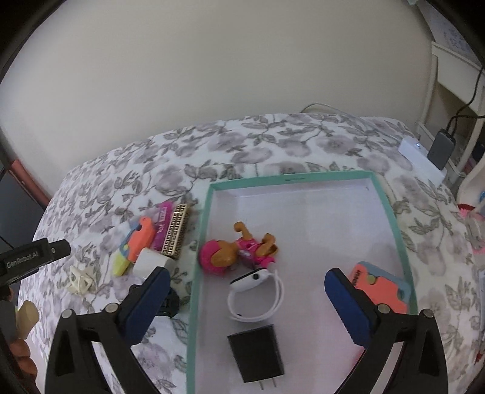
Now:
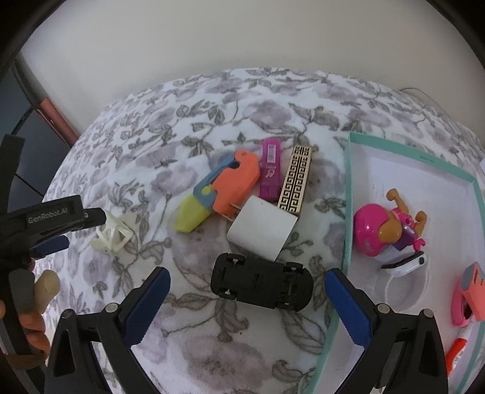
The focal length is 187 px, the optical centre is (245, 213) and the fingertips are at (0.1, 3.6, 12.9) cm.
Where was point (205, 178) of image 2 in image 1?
[125, 239]
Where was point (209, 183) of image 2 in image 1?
[127, 242]
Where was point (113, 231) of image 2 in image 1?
[79, 279]
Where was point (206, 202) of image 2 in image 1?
[126, 255]
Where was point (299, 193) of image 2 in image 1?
[174, 241]
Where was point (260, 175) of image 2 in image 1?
[155, 231]
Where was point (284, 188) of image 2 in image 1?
[166, 239]
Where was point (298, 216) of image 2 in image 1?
[172, 257]
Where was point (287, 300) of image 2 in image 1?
[165, 310]
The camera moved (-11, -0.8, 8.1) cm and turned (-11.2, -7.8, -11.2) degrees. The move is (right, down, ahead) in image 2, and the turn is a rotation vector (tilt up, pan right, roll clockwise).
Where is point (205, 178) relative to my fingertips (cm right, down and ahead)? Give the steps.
Same point in image 1: (125, 239)
Lens distortion: too large to triangulate
Depth ≈ 18.7 cm
Right of the camera = (x − centre x) × depth / focal length = (205 − 245) × 18.7 / 187 = -4.0 cm
Down from the camera = (y − centre y) × depth / focal length = (178 − 213) × 18.7 / 187 = -3.5 cm
From the fingertips = (right, down, depth) − fingertips = (-4.0, -3.5, 18.7) − (0.1, 3.6, 12.9) = (-4.1, -7.1, 5.8) cm
Between the fingers? no
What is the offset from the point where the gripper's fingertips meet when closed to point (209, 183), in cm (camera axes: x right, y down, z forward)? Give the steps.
Same point in image 1: (127, 242)
Lens distortion: too large to triangulate
Depth ≈ 18.5 cm
Right of the camera = (x − centre x) × depth / focal length = (209 − 245) × 18.5 / 187 = -3.6 cm
Down from the camera = (y − centre y) × depth / focal length = (183 − 213) × 18.5 / 187 = -3.0 cm
From the fingertips = (right, down, depth) − fingertips = (-3.6, -3.0, 18.5) − (0.1, 3.6, 12.9) = (-3.7, -6.6, 5.6) cm
Between the fingers? no
